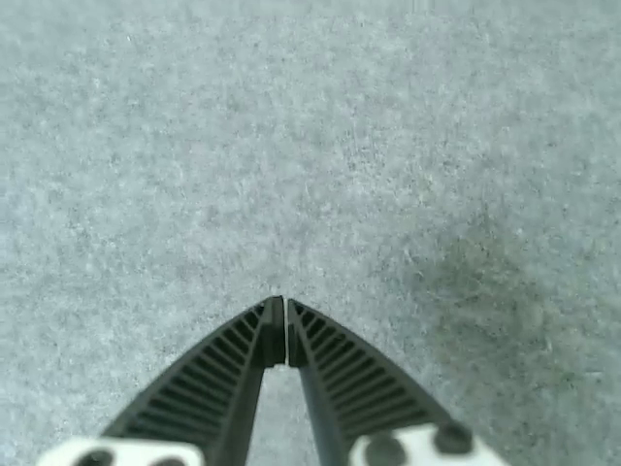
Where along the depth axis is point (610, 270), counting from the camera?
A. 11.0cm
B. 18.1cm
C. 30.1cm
C. 30.1cm

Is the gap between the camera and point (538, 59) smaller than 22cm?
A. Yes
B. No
B. No

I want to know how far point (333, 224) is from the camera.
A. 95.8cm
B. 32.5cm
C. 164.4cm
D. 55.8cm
B. 32.5cm

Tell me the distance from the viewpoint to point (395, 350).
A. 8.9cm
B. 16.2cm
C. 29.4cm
C. 29.4cm

